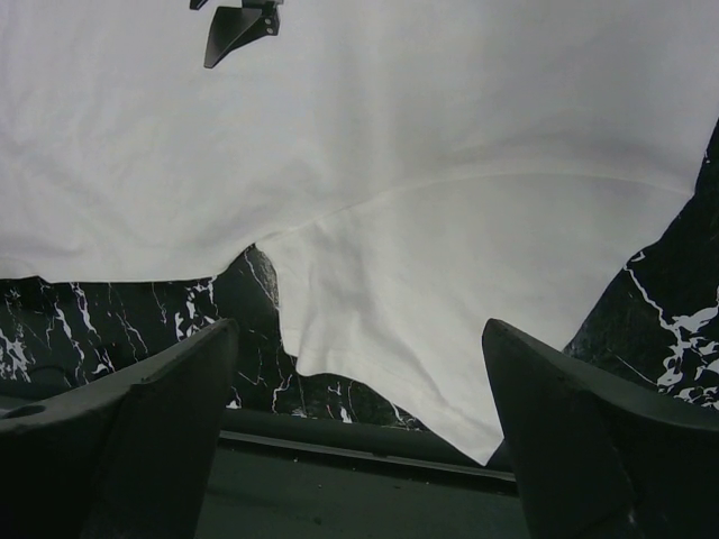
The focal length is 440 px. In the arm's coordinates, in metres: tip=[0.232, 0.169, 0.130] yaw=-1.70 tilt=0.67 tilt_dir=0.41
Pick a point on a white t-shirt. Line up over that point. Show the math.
White t-shirt: at (522, 139)
Going straight down, the gripper lands at: (438, 249)
Gap right in the picture ≈ 0.042 m
Gap up in the picture ≈ 0.061 m
Picture right, in the arm's axes = (cos(yaw), sin(yaw)) = (cos(-1.70), sin(-1.70)) = (-0.129, -0.992)
Picture up, in the arm's axes = (-sin(yaw), cos(yaw)) = (0.992, -0.129)
Move = gap right × picture right + gap up × picture up = 0.042 × (-0.129, -0.992) + 0.061 × (0.992, -0.129) = (0.055, -0.050) m
Goal = tip + move = (0.232, 0.169) + (0.055, -0.050) = (0.287, 0.119) m
Distance to move = √(0.055² + (-0.050)²) = 0.074 m
Lined up already (within 0.02 m)? 0.074 ≥ 0.02, so no
